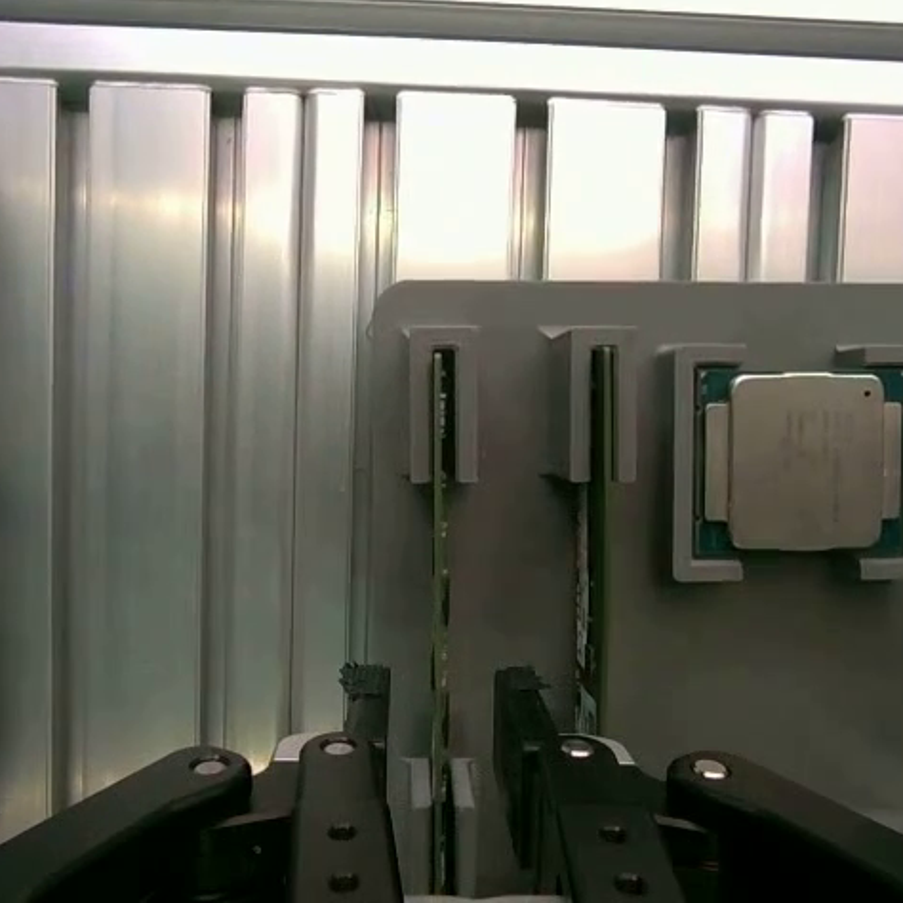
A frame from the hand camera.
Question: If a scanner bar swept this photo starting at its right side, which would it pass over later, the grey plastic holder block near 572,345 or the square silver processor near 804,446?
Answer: The grey plastic holder block

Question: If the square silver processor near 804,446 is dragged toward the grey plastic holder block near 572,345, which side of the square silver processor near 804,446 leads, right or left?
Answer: Left

